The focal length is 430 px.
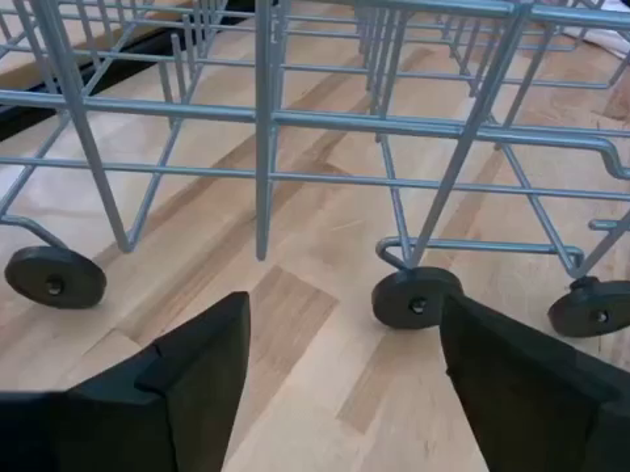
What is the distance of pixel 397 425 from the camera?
0.649 ft

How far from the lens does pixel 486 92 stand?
0.129 meters

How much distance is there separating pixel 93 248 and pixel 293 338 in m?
0.134

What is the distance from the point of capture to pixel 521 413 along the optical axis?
0.073 m

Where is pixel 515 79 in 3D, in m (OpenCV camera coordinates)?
(0.202, -0.159, 0.438)

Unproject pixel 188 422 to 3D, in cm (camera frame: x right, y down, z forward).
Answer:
(-2.0, 2.9, 6.5)

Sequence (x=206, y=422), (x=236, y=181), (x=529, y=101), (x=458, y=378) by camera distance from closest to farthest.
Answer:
(x=206, y=422), (x=458, y=378), (x=236, y=181), (x=529, y=101)

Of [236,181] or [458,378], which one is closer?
[458,378]

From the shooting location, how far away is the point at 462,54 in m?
0.470

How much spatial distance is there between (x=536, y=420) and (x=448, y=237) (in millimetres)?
222

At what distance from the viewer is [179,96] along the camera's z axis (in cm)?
37.0

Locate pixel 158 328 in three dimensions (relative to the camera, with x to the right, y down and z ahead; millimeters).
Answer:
(-83, 49, 219)

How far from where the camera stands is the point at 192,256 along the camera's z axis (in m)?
0.253

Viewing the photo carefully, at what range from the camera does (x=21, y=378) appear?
0.194 m

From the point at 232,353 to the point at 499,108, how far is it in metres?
0.393

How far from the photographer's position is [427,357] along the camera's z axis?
8.77 inches

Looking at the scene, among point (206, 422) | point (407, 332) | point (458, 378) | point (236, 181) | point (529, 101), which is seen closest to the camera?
point (206, 422)

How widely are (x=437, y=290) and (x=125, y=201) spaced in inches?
8.09

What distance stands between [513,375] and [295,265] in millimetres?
188

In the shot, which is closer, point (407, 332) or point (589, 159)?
point (407, 332)

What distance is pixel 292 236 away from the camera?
27.2cm

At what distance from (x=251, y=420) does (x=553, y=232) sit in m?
0.173
